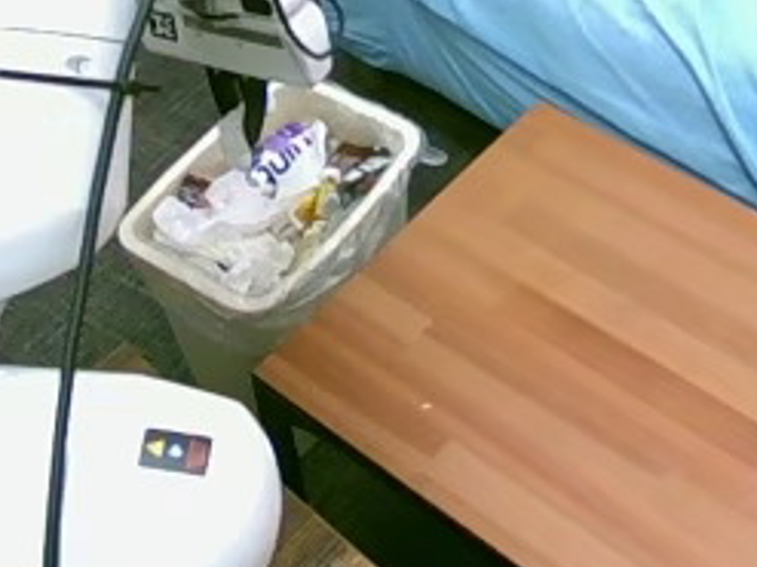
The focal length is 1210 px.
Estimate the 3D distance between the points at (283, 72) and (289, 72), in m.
0.007
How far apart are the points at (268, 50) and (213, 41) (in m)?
0.06
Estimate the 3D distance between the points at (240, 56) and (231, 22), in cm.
4.0
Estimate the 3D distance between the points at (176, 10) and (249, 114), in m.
0.12
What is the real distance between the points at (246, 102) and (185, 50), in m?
0.08
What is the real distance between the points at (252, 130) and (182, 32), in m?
0.12
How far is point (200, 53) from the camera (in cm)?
116.0
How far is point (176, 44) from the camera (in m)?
1.17
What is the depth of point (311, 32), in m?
1.09
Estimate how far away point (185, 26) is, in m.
1.15
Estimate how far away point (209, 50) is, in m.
1.15
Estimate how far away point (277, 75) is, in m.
1.13
